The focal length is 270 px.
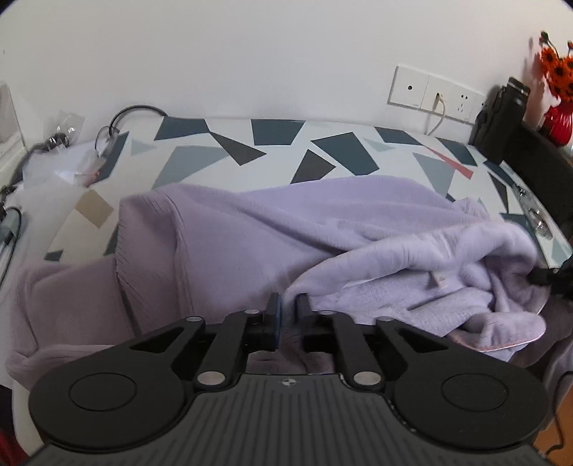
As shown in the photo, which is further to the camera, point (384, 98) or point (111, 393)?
point (384, 98)

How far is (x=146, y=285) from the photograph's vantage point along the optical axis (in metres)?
0.16

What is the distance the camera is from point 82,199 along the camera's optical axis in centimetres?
30.4

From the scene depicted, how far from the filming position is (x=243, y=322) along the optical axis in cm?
9.2

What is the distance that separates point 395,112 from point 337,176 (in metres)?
0.30

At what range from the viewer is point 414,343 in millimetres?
78

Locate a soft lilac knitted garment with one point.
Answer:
[272, 229]

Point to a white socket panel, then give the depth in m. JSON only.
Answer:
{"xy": [435, 89], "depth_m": 0.475}

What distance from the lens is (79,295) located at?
149 mm

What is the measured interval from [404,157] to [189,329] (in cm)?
48.1

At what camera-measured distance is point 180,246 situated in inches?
6.51

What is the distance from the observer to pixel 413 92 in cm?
48.4

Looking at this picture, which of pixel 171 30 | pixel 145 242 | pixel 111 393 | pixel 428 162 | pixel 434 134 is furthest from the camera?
pixel 434 134

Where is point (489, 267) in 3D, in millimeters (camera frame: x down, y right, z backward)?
(28, 171, -173)

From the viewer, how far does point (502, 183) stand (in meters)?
0.46

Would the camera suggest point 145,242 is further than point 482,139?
No

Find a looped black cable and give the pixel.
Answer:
(138, 106)

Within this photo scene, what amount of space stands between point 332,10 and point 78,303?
56.0 cm

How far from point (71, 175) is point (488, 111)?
947 millimetres

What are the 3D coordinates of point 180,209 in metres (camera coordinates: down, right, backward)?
(-0.018, -0.078, -0.180)
